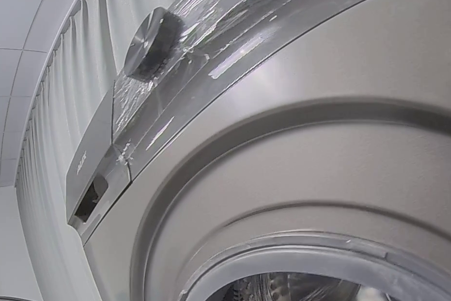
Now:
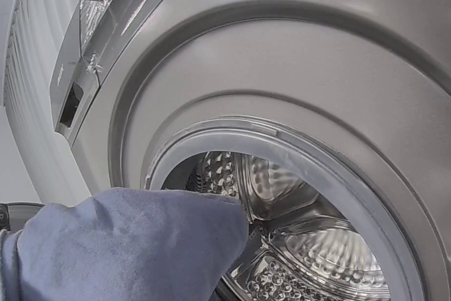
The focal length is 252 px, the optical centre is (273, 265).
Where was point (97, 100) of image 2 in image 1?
[125, 198]
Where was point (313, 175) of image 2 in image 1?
out of view
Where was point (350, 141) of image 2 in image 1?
out of view
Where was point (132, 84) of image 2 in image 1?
[172, 185]
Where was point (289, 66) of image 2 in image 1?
[393, 176]
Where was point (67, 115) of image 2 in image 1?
[83, 209]
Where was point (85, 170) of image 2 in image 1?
[97, 274]
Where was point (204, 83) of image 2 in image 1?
[272, 190]
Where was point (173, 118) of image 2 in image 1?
[223, 228]
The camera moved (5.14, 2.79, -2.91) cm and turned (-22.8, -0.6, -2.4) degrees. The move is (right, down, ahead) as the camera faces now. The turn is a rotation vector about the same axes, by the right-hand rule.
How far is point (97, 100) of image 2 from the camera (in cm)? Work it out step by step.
Match in image 1: (125, 198)
Lens distortion: too large to triangulate
Depth ≈ 20.3 cm
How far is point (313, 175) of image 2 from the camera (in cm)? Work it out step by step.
Match in image 1: out of view, so can't triangulate
Depth ≈ 14.1 cm
